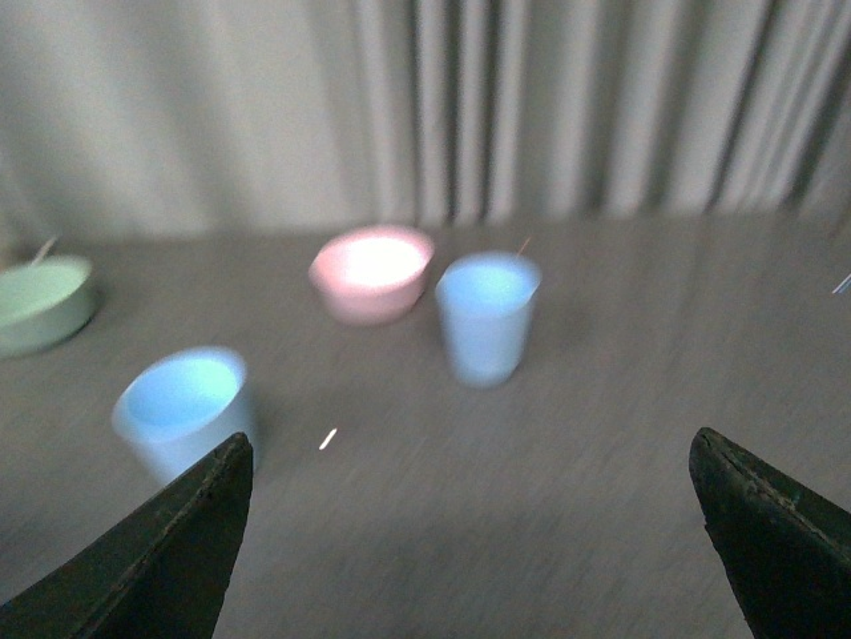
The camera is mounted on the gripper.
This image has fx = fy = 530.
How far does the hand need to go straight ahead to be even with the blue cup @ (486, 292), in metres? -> Approximately 0.339 m.
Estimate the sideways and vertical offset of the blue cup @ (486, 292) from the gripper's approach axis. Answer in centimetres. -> It's 4.3 cm right and 13.6 cm down.
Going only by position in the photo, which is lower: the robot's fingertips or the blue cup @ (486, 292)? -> The robot's fingertips are lower in the photo.
